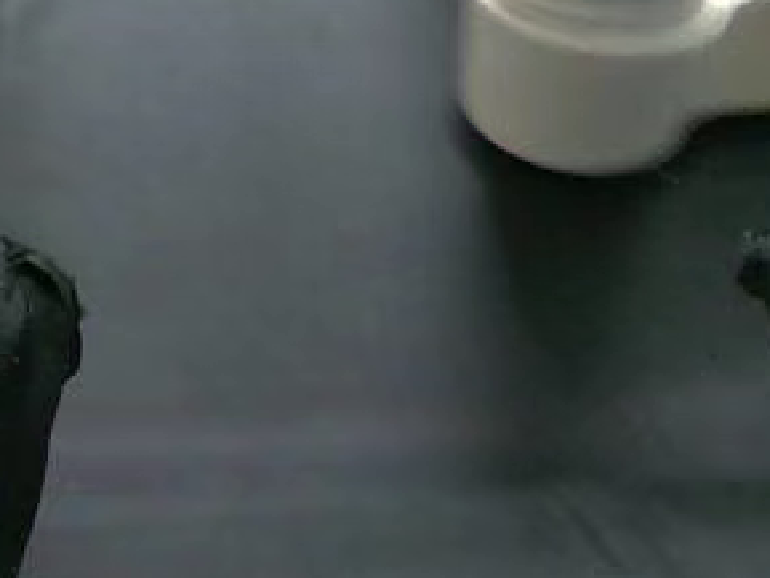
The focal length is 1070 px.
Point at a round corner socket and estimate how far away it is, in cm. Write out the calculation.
Position in the image: (608, 102)
Endpoints: (462, 45), (703, 103)
Apparent size = √((703 − 462)² + (103 − 45)²) = 248 px
Physical size ≈ 5.8 cm
Distance = focal length × physical size ÷ apparent size = 1070 × 5.8 ÷ 248 = 25.0 cm
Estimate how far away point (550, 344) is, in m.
0.212
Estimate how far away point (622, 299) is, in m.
0.221
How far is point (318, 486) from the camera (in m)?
0.187
